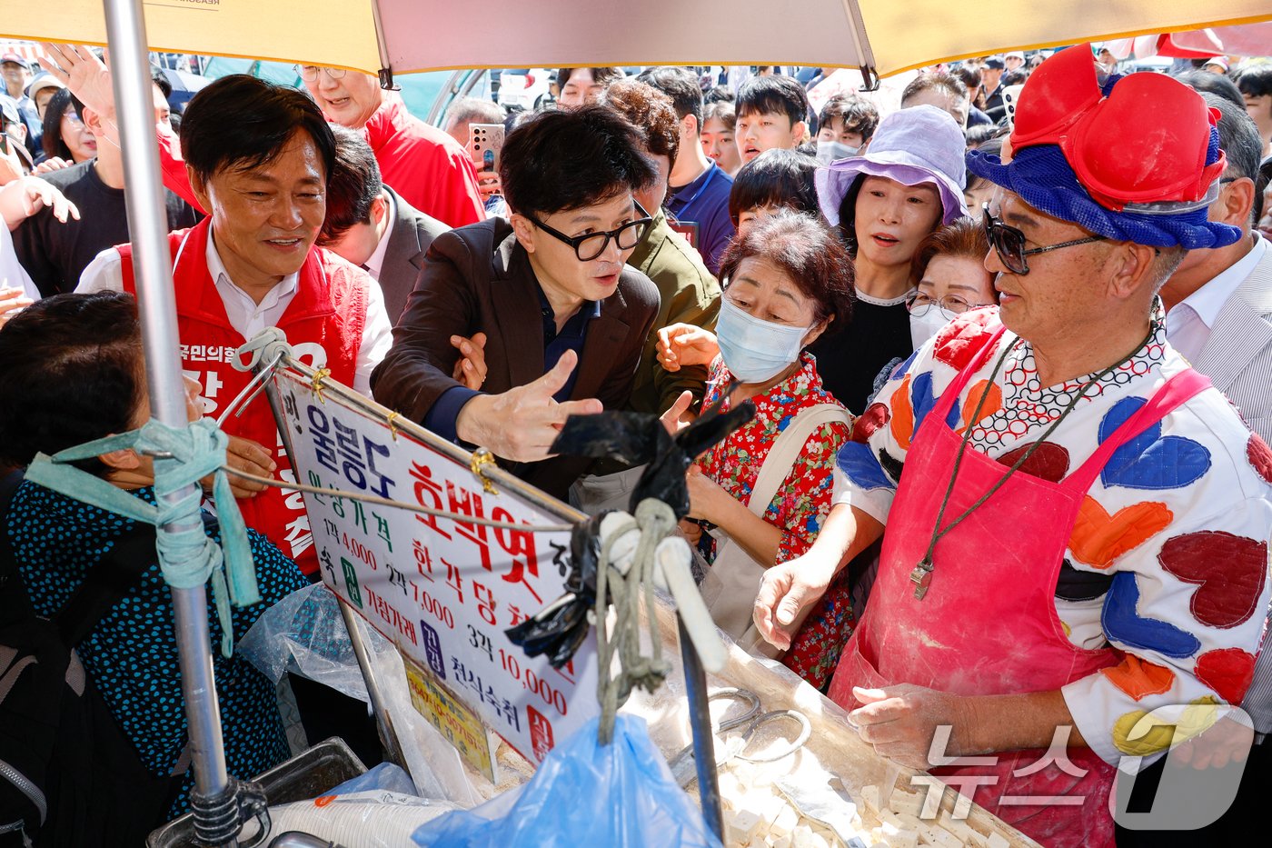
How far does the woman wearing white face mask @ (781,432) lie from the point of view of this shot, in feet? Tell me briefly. Approximately 6 feet.
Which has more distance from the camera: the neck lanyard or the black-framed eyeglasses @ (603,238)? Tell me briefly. That would be the black-framed eyeglasses.
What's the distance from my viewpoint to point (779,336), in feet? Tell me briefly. Its depth is about 6 feet.
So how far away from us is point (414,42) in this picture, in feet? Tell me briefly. Point (414,42) sits about 7 feet away.
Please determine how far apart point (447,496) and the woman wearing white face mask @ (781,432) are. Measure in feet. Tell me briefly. My estimate is 3 feet.
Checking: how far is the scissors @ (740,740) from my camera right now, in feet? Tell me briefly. Somewhere near 5 feet.
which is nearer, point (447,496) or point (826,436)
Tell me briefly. I'd say point (447,496).
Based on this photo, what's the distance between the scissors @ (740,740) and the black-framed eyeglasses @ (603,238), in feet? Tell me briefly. My estimate is 3 feet.
